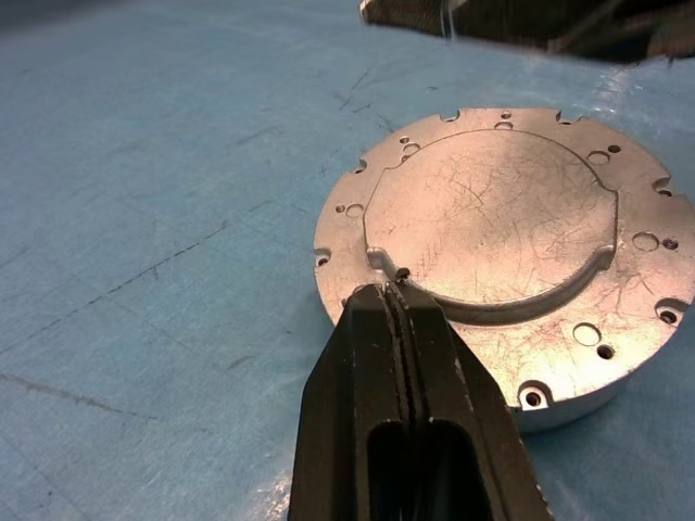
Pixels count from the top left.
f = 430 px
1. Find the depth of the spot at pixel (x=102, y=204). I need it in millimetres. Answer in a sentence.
That's 195 mm.
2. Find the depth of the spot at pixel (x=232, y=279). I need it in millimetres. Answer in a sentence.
That's 159 mm.
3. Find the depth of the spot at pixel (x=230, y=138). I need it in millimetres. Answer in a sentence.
That's 233 mm.
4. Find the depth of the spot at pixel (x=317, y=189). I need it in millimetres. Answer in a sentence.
That's 198 mm.
